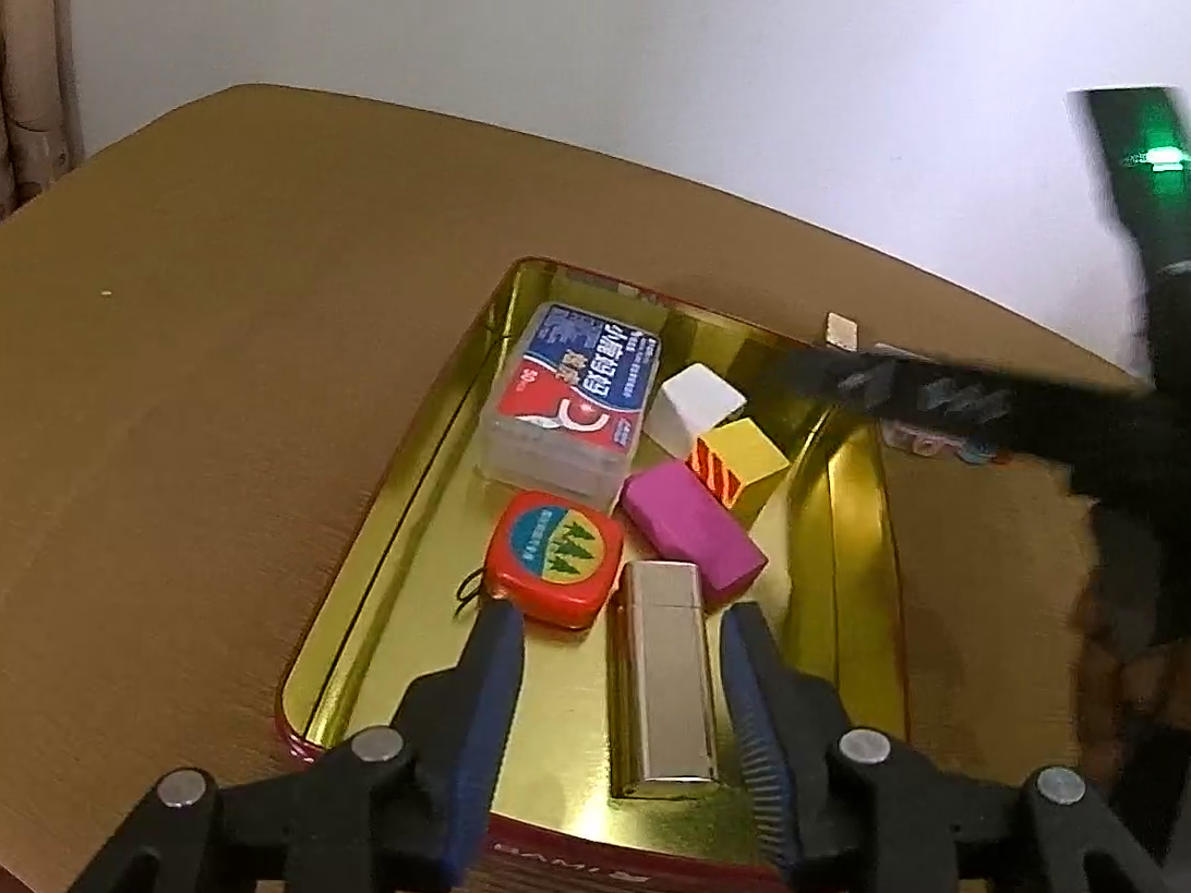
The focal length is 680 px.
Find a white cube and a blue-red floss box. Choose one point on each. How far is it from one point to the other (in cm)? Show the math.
White cube: at (697, 405), depth ~ 29.0 cm
Blue-red floss box: at (568, 415), depth ~ 25.5 cm
Gap in the image plane ~ 5.3 cm
Depth gap = 29.0 - 25.5 = 3.5 cm
Distance = sqrt(gap in the image plane**2 + depth gap**2) = sqrt(5.3**2 + 3.5**2) = 6.4 cm
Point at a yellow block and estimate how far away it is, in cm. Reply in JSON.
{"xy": [746, 463], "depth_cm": 27.0}
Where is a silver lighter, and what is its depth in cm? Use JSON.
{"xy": [665, 685], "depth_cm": 20.8}
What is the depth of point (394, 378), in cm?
30.9
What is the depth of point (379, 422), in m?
0.288
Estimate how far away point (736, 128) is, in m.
0.524
